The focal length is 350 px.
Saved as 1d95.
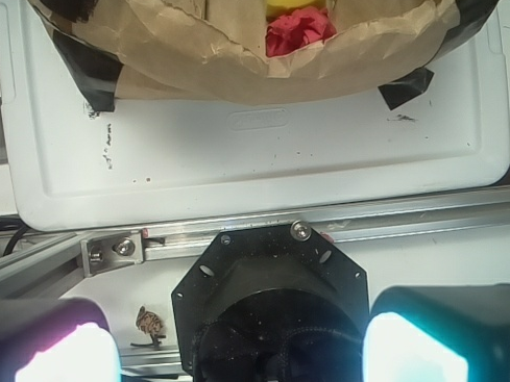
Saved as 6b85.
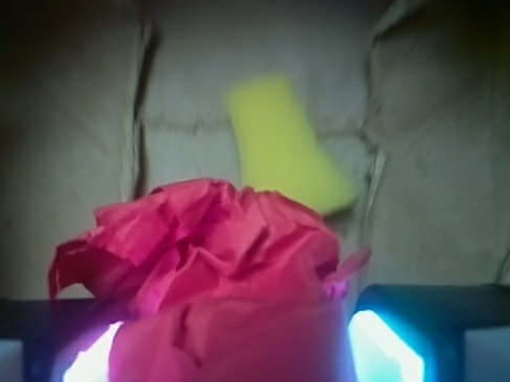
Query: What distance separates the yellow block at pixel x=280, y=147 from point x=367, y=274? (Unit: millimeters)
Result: 67 mm or so.
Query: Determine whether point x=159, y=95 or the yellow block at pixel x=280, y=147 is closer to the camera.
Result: The yellow block at pixel x=280, y=147, I think.
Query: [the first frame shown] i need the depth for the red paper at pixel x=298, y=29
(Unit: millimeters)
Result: That's 230 mm.
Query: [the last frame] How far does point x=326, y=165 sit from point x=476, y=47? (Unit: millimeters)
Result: Approximately 82 mm.
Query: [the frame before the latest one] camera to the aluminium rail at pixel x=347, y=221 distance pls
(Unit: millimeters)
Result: The camera is 292 mm from the aluminium rail at pixel x=347, y=221.
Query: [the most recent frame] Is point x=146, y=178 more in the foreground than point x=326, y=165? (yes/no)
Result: No.
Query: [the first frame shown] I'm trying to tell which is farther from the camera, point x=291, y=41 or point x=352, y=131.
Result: That would be point x=352, y=131.
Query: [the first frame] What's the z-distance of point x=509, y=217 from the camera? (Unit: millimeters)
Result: Roughly 301 mm.
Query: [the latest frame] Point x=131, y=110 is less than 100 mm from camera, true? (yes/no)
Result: No.
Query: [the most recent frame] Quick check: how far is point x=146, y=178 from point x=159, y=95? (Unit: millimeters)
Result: About 37 mm apart.
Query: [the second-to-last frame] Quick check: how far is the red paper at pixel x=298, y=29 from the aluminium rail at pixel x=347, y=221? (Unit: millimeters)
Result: Looks like 154 mm.
